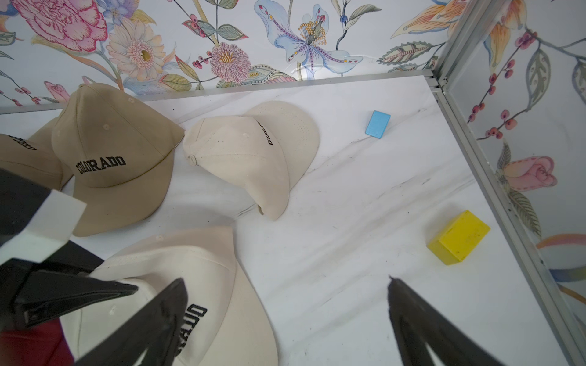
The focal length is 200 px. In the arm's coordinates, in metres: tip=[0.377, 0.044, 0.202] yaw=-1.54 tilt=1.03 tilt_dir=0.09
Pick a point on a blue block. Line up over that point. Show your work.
Blue block: pixel (378, 123)
Going straight down, the gripper lands at: (301, 306)
Gap right in the picture ≈ 0.142 m
Gap up in the picture ≈ 0.253 m
Picture right, in the arm's axes = (cos(yaw), sin(yaw)) = (cos(-1.54), sin(-1.54)) = (0.031, -1.000)
Picture up, in the arm's axes = (-sin(yaw), cos(yaw)) = (1.000, 0.031)
Move = gap right × picture right + gap up × picture up = 0.142 × (0.031, -1.000) + 0.253 × (1.000, 0.031) = (0.257, -0.134) m
New position = tip + move = (0.377, 0.044) + (0.257, -0.134) = (0.634, -0.090) m
Distance to move = √(0.257² + (-0.134)²) = 0.290 m
Already lined up (within 0.02 m)? 0.290 ≥ 0.02, so no
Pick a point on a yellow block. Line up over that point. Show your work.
Yellow block: pixel (458, 237)
Going straight down, the gripper lands at: (301, 306)
Gap right in the picture ≈ 0.192 m
Gap up in the picture ≈ 0.065 m
Picture right, in the arm's axes = (cos(yaw), sin(yaw)) = (cos(-1.54), sin(-1.54)) = (0.031, -1.000)
Picture up, in the arm's axes = (-sin(yaw), cos(yaw)) = (1.000, 0.031)
Move = gap right × picture right + gap up × picture up = 0.192 × (0.031, -1.000) + 0.065 × (1.000, 0.031) = (0.071, -0.190) m
New position = tip + move = (0.377, 0.044) + (0.071, -0.190) = (0.448, -0.146) m
Distance to move = √(0.071² + (-0.190)²) = 0.203 m
Already lined up (within 0.02 m)? 0.203 ≥ 0.02, so no
